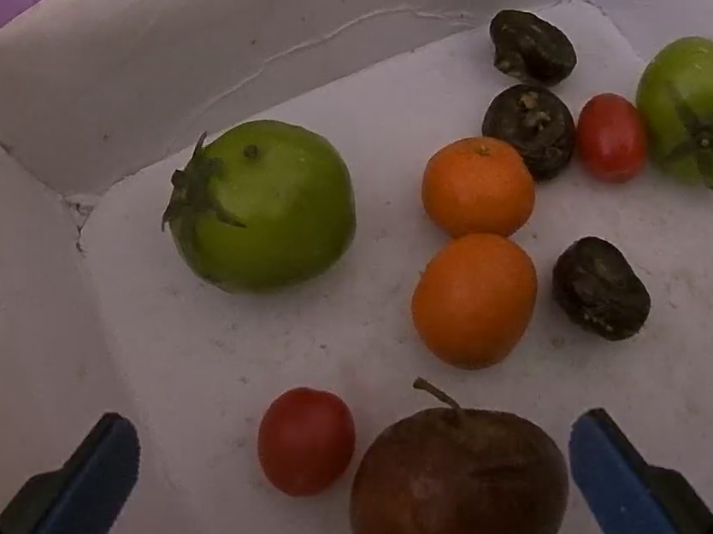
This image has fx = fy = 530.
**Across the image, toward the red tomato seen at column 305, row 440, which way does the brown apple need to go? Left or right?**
left

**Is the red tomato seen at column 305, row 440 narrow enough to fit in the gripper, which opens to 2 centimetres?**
No.

